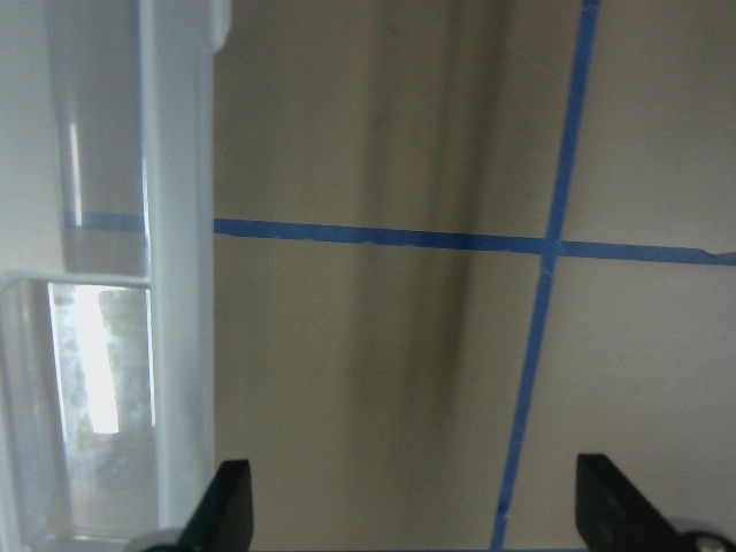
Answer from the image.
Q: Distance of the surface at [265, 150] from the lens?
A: 297 mm
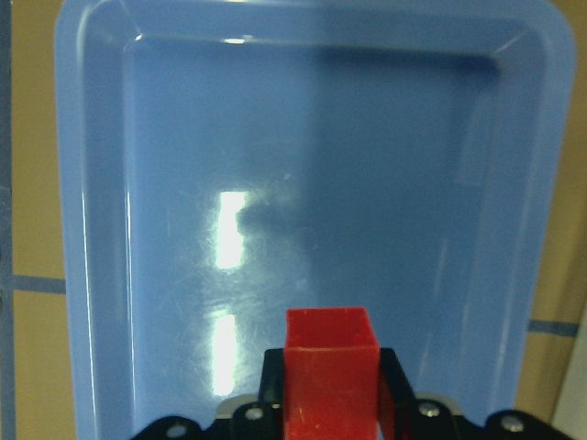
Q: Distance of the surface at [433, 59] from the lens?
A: 238 mm
